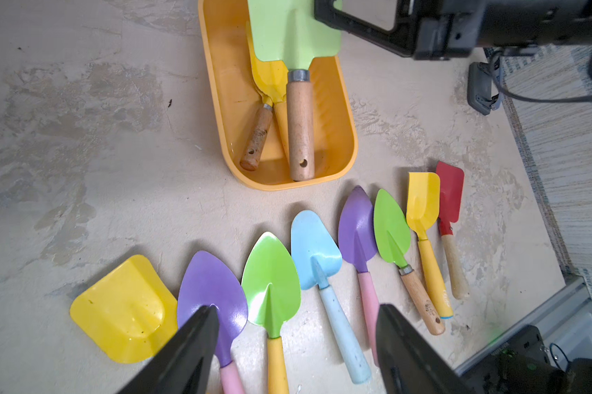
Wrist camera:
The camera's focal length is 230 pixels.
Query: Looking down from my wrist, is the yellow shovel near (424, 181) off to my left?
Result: Nope.
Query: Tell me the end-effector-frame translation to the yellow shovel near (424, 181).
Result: 201 mm right, 77 mm down, 270 mm forward.
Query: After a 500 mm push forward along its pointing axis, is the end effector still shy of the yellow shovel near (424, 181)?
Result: Nope.
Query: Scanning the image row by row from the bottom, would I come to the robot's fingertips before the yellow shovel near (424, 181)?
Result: Yep.
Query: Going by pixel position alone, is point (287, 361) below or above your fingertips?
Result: Below.
